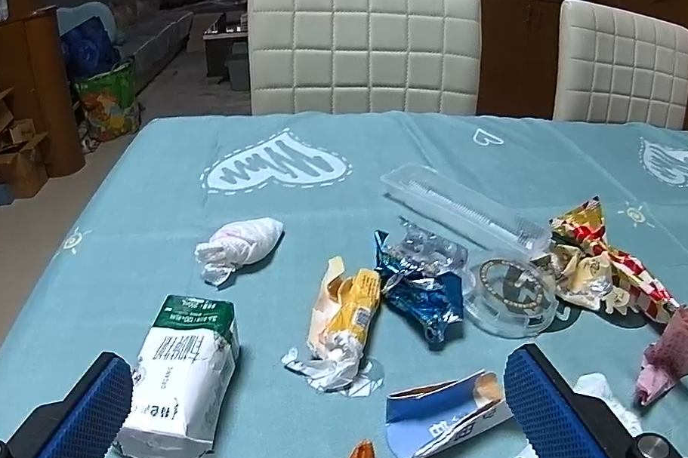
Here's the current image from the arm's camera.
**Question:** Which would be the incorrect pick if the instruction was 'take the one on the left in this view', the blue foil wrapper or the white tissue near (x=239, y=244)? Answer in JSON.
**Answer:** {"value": "the blue foil wrapper"}

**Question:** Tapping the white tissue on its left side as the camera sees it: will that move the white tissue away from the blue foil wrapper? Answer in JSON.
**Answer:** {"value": "no"}

